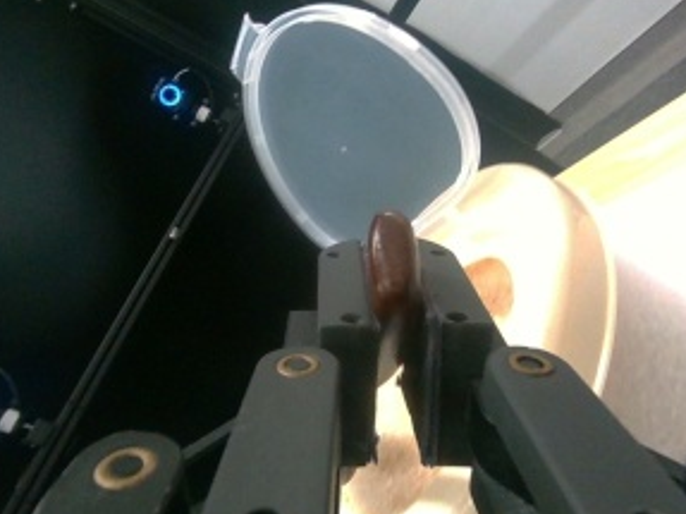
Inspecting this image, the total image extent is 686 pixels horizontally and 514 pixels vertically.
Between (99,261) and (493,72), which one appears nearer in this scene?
(99,261)

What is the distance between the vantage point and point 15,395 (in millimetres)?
1066

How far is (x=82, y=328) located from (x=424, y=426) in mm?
1240

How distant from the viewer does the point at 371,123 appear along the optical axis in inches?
9.88

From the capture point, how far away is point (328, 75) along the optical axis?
0.250 meters

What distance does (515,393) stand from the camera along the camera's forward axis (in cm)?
6.5

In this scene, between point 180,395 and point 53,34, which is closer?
point 180,395

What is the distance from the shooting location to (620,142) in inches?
18.45

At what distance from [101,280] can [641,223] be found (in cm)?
115.4

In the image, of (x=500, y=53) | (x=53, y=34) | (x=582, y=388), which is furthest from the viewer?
(x=500, y=53)

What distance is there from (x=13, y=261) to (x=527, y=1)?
178.1 centimetres

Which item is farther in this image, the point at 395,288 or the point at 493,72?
the point at 493,72

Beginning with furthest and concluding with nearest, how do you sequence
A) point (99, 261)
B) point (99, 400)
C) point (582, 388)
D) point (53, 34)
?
point (53, 34) > point (99, 261) > point (99, 400) > point (582, 388)

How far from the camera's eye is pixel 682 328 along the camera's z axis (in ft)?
0.632

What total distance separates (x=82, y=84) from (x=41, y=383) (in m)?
0.773

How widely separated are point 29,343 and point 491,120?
1.713m

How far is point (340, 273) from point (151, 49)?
5.287ft

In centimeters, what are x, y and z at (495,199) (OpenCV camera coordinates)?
(6.6, -2.5, 22.6)

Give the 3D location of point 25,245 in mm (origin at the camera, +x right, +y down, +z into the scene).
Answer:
(-721, -27, 1163)

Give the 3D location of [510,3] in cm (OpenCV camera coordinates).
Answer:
(59.2, -89.8, 183.1)

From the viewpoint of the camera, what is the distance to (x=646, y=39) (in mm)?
1888

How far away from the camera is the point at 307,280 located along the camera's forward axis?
1.439 m

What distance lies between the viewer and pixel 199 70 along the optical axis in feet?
4.947
